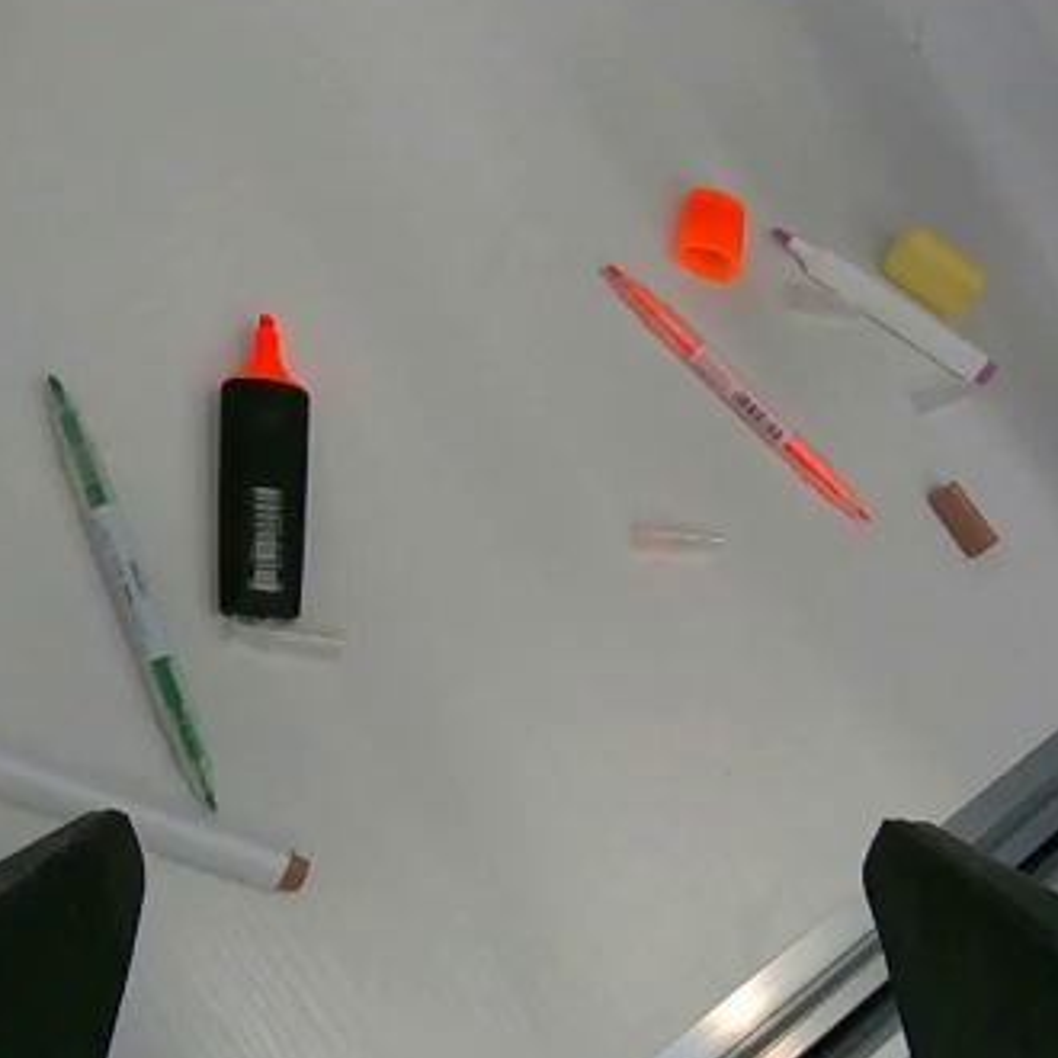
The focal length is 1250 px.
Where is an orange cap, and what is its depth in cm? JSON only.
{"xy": [710, 229], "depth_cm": 47.8}
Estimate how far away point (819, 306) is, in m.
0.505
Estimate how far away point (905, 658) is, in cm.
47.1
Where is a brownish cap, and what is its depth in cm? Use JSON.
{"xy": [963, 517], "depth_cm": 49.4}
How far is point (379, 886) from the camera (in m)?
0.365
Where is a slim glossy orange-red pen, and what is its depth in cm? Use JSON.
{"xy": [735, 392], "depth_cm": 46.7}
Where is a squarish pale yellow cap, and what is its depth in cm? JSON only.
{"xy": [934, 267], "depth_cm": 51.6}
